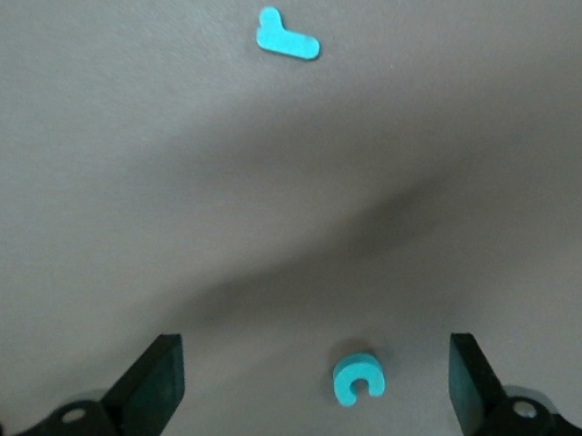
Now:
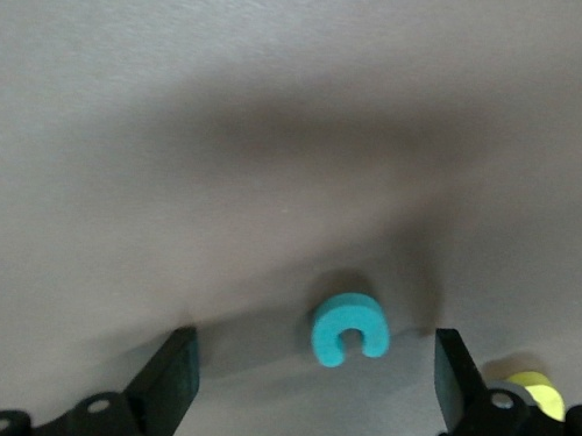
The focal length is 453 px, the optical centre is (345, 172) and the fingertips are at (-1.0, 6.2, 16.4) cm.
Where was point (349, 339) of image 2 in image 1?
[359, 386]
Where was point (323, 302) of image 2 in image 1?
[339, 361]
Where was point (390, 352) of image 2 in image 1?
[389, 391]
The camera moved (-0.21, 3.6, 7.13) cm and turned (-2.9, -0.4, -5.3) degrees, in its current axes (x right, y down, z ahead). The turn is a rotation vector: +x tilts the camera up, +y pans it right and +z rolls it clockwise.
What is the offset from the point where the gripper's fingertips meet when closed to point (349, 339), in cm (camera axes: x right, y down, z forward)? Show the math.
Same point in image 1: (359, 386)
Lens distortion: small, but the point shifts too little to triangulate reliably
Depth ~ 14.9 cm
Right of the camera = (x - centre x) * depth / focal length = (349 - 345) * 14.9 / 453 = 0.1 cm
Down from the camera = (y - centre y) * depth / focal length = (339 - 172) * 14.9 / 453 = 5.5 cm
Offset = (right, down, depth) - fingertips = (0.1, 5.5, 14.9) - (-1.0, 6.2, 16.4) = (1.1, -0.7, -1.5) cm
Is that point where the fingertips would close? yes
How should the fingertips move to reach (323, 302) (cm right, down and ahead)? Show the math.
Same point in image 1: (339, 361)
Lens distortion: small
Corrected for the turn = (339, 361) rotated by (2.9, 0.4, 5.3) degrees = (326, 333)
Parallax in y = 333 - 302 = 31 px
Pixels from centre = 333 - 172 = 161 px
Depth = (focal length * move down - pixels from centre * move ahead) / parallax = (453 * 3.6 - 161 * 7.13) / 31 = (1630.8 - 1147.93) / 31 = 482.87 / 31 = 15.6 cm
Right of the camera = (x - centre x) * depth / focal length = (323 - 345) * 15.6 / 453 = -0.8 cm
Down from the camera = (y - centre y) * depth / focal length = (302 - 172) * 15.6 / 453 = 4.5 cm
Offset = (right, down, depth) - fingertips = (-0.8, 4.5, 15.6) - (-1.0, 6.2, 16.4) = (0.2, -1.7, -0.8) cm
Is that point where the fingertips would close? no
